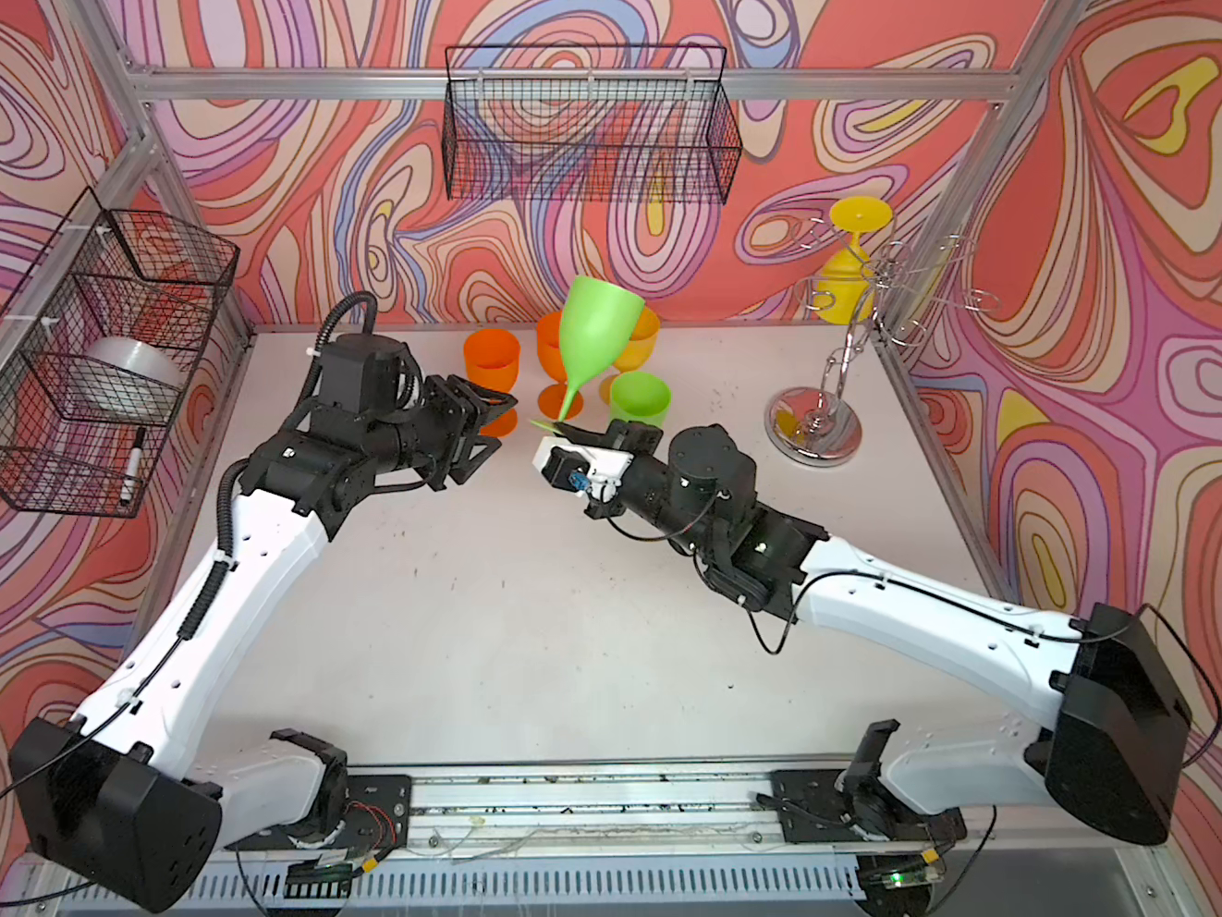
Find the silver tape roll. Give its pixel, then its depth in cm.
(117, 377), 71.0 cm
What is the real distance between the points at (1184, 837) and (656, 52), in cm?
108.7
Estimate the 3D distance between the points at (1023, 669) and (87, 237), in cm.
98.7
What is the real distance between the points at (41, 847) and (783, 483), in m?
0.941
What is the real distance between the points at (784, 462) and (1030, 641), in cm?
61.4
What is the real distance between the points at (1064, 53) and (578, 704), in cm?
103.8
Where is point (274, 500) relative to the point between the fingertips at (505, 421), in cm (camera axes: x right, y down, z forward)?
-15.8, 4.8, -23.9
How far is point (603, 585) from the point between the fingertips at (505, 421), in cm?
32.4
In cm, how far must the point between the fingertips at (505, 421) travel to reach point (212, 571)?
34.7
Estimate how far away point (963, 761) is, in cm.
54.5
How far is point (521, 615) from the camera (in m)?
0.894
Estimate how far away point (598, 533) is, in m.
0.990
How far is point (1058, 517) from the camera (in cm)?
86.9
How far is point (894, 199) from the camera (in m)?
1.095
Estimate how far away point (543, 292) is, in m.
1.233
